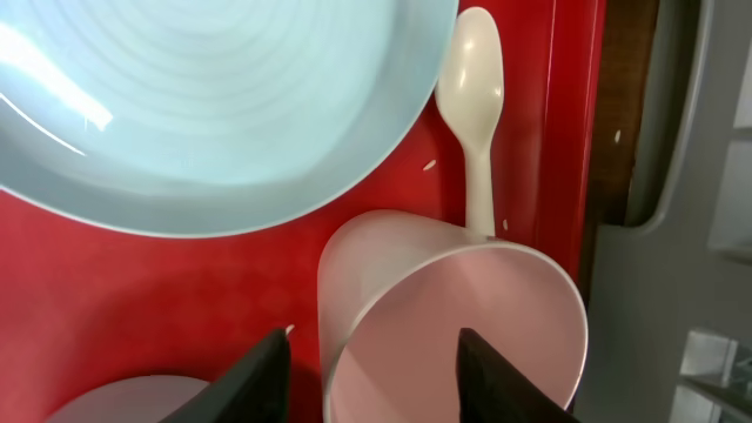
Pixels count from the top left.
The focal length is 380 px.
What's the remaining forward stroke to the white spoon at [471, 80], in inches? 3.8 in
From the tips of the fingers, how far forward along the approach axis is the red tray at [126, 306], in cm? 4.8 cm
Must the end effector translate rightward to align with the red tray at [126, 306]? no
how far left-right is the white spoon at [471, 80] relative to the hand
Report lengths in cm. right: 4.0 cm
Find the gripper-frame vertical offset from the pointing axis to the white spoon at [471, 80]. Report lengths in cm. up: 5.2 cm
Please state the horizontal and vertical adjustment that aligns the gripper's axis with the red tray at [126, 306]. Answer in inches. left: 3.9 in, down: 1.1 in
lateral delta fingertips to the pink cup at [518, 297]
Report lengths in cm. right: 4.6 cm
